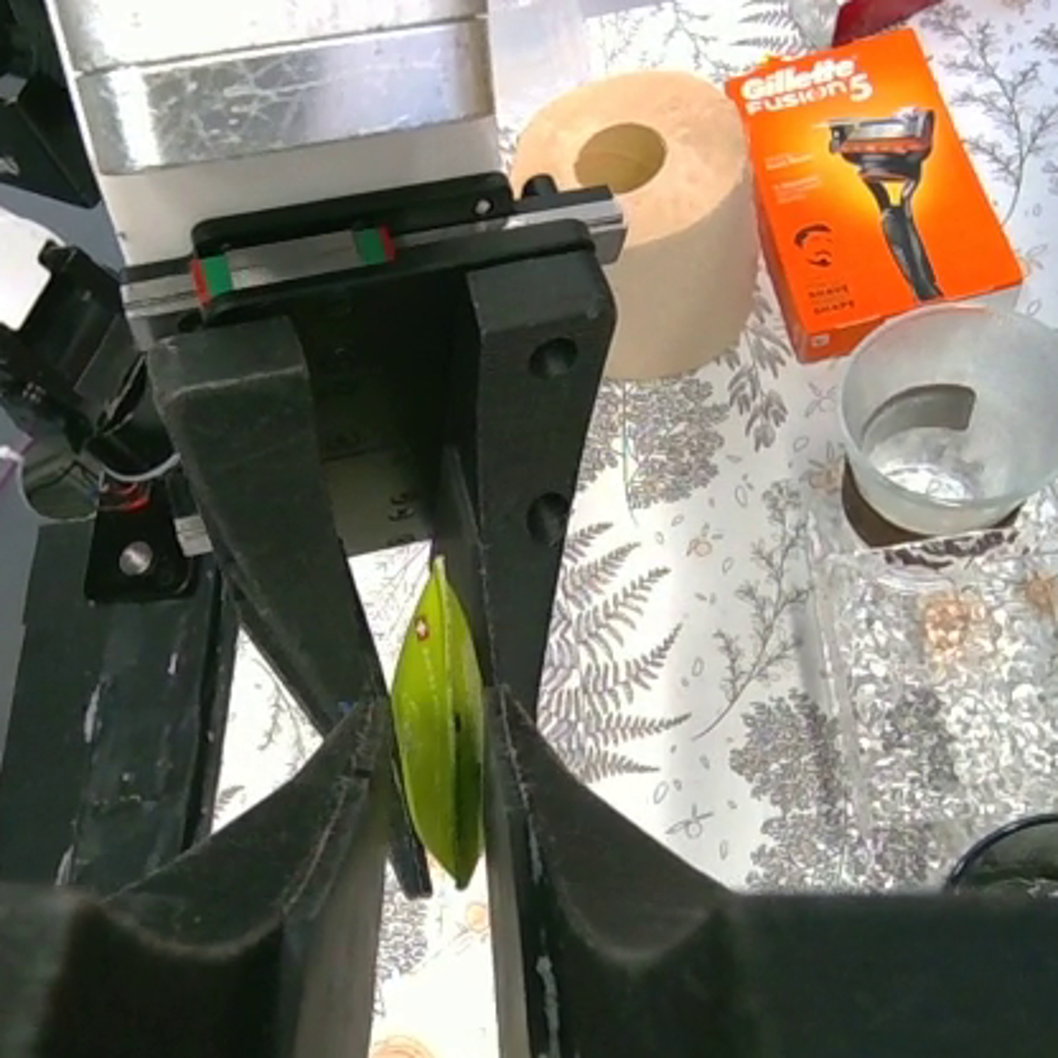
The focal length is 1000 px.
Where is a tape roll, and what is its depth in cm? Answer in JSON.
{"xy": [657, 136], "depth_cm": 44.0}
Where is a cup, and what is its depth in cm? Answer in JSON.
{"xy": [962, 395], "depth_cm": 39.5}
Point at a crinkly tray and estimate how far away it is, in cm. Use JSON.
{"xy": [995, 695], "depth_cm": 41.4}
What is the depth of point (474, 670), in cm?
15.7
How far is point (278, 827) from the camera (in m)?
0.094
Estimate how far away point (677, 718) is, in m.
0.450
